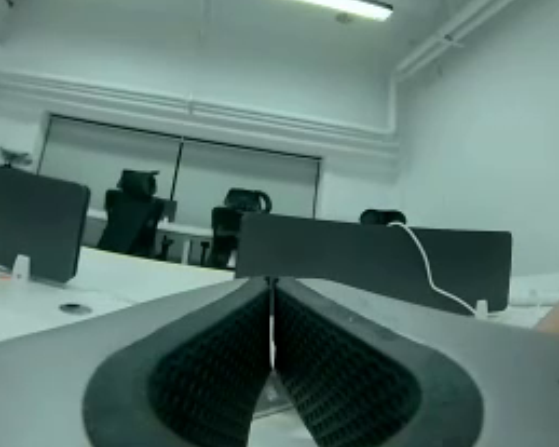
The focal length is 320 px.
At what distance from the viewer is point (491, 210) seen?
8.748 feet

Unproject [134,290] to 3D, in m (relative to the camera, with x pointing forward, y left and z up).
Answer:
(0.845, 0.375, -0.189)

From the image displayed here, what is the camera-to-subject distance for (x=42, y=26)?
121.11 inches

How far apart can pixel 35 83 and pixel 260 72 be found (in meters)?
2.717

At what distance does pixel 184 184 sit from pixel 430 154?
9.579 feet

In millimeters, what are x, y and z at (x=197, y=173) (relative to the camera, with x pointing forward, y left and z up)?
(3863, 995, 574)

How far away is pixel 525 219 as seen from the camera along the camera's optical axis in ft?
7.587

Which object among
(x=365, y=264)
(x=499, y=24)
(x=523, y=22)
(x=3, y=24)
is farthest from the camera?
(x=3, y=24)

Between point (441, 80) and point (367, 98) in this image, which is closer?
point (441, 80)

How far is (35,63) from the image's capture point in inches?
123.16

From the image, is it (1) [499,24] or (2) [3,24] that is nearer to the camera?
(1) [499,24]

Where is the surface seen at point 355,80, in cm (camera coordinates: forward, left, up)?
(382.3, -99.2, 177.7)

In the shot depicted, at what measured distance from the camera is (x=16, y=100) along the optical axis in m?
3.245

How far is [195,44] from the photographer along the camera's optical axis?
11.317 feet

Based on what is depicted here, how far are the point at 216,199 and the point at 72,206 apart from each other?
10.591 ft

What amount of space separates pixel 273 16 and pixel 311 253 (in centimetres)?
344.7

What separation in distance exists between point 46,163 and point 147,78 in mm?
1740

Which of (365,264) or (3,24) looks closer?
(365,264)

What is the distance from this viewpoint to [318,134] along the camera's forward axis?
3.615m

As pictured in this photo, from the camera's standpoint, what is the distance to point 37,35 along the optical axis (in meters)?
3.082

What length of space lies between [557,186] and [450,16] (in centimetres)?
221.1

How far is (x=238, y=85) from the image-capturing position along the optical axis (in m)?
3.590

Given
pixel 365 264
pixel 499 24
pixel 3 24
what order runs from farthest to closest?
pixel 3 24, pixel 499 24, pixel 365 264
